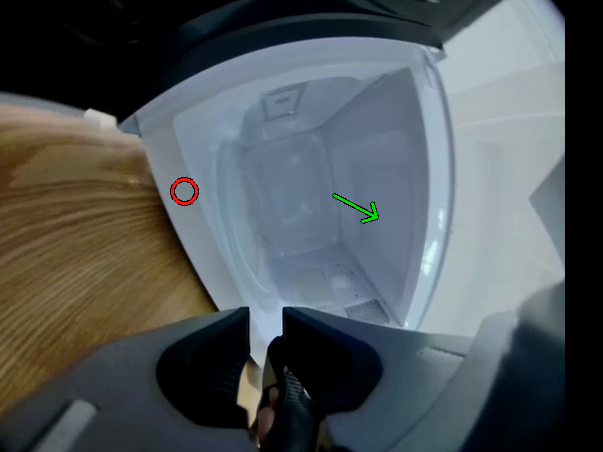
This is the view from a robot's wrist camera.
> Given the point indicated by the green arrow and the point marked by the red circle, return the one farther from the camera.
point indicated by the green arrow
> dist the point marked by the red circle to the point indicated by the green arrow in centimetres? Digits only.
22.6
